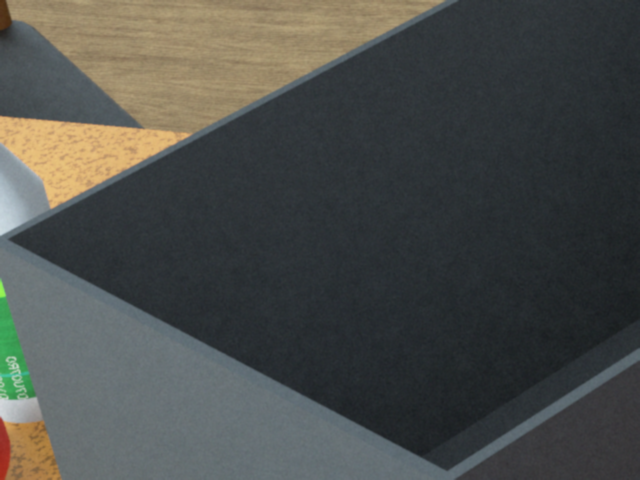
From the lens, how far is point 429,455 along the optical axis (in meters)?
1.272

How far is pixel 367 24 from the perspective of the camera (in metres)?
3.716

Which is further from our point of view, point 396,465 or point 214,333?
point 214,333

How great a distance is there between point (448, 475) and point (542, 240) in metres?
0.428

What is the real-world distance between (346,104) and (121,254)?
5.20 inches

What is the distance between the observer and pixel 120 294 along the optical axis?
1131mm

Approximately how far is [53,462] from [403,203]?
25.5cm

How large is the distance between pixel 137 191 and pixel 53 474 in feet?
0.859

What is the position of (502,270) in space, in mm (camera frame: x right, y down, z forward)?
(90, 15, 1271)

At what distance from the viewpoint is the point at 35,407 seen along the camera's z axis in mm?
1378

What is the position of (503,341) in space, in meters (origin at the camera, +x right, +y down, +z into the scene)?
(0.091, 0.051, 1.285)

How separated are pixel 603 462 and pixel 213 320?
0.987 feet

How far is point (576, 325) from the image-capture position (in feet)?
4.313

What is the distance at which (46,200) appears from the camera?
1.351 metres

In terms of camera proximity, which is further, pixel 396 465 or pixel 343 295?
pixel 343 295

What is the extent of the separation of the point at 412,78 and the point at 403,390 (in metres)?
0.157

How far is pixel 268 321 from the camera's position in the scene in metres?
1.187

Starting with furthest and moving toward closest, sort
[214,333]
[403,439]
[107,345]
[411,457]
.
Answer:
[403,439] > [214,333] > [107,345] > [411,457]

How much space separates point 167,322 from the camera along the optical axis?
1151mm

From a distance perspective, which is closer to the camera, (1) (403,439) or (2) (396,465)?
(2) (396,465)

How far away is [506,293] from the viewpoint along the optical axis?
4.190ft

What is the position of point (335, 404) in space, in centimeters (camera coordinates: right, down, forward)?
(0.7, 7.8, 122.7)

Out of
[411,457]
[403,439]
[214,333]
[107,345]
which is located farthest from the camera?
[403,439]
